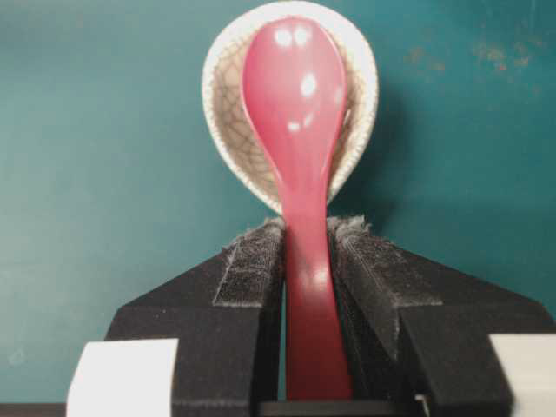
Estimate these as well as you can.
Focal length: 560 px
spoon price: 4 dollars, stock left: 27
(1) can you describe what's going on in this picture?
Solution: a pinkish-red spoon is seen from above, over a small cream-coloured dish with a crackled pattern. two dark gripper fingers sit on either side of the spoon's handle. the surface underneath is a dark teal green with a few worn marks.
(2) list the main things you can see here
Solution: spoon, small dish, gripper fingers, green surface
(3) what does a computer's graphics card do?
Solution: it handles the work of drawing images and video for the screen.
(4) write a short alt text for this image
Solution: a robot gripper with a shiny spoon between its fingers, above a small crackle-patterned dish on a teal surface.
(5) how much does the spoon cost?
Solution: 4 dollars
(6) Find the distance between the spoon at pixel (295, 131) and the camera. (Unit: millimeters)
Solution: approx. 192mm
